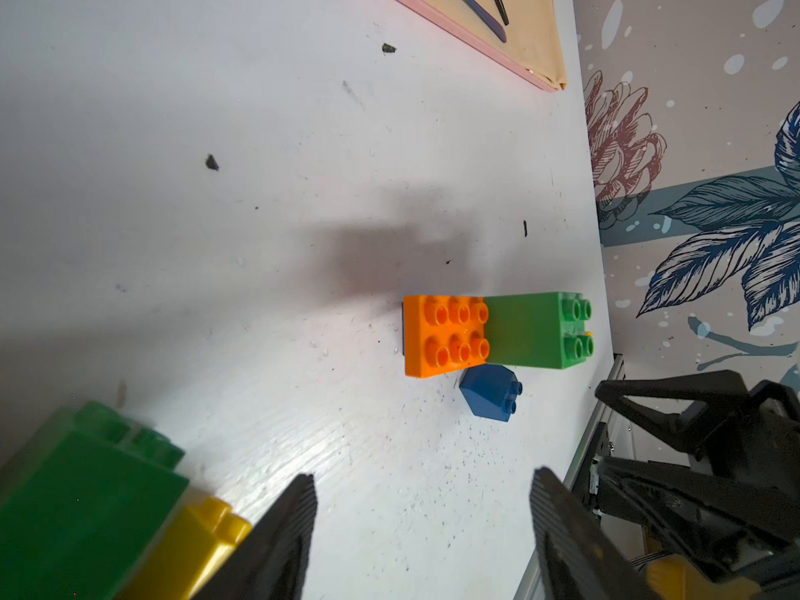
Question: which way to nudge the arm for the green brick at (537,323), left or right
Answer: Right.

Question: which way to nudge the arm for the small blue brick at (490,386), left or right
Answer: Right.

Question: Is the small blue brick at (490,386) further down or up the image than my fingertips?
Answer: Up.

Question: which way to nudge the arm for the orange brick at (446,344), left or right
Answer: Right.

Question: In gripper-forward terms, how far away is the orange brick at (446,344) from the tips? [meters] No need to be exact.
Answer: 0.06 meters.

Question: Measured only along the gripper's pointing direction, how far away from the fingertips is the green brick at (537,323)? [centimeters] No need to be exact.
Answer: 7 centimeters.

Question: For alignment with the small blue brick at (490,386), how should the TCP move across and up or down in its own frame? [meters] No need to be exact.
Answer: Right by 0.05 meters; down by 0.08 meters.

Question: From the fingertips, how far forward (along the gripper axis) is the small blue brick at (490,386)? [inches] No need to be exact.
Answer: 5 inches.

